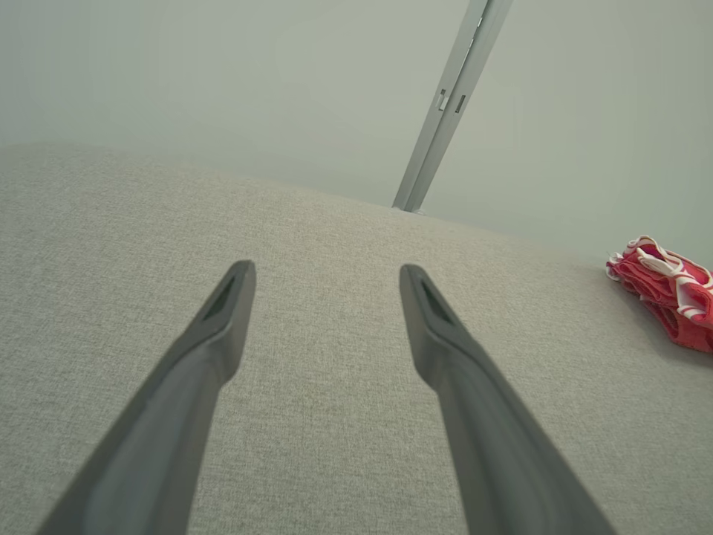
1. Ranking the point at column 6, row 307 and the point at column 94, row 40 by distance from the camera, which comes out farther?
the point at column 94, row 40
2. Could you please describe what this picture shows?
Two grey gripper fingers reach over a light grey fabric-like surface, with a folded red and white cloth item at the right and a pale wall with a metal strip behind.
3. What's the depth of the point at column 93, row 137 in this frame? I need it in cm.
about 60.9 cm
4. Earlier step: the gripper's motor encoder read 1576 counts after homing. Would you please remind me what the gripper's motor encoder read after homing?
The motor encoder read 1576 counts after homing.
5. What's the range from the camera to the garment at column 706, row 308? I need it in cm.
about 33.3 cm
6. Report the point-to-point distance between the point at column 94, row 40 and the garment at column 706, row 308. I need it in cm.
about 85.0 cm
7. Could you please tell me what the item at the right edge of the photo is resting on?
The grey fabric-like surface.
